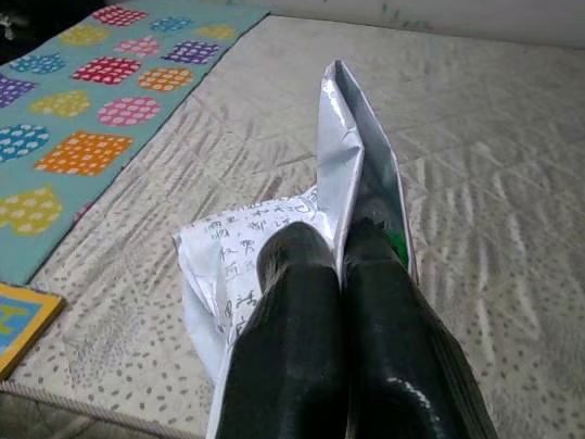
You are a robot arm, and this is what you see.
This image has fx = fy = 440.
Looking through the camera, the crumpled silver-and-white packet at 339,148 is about 10.3 centimeters away.
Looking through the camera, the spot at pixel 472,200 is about 75.5 centimeters away.
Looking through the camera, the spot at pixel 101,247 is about 65.9 centimeters away.
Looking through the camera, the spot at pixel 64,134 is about 89.5 centimeters away.
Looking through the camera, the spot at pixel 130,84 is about 105.9 centimeters away.
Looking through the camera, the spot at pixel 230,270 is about 13.2 centimeters away.
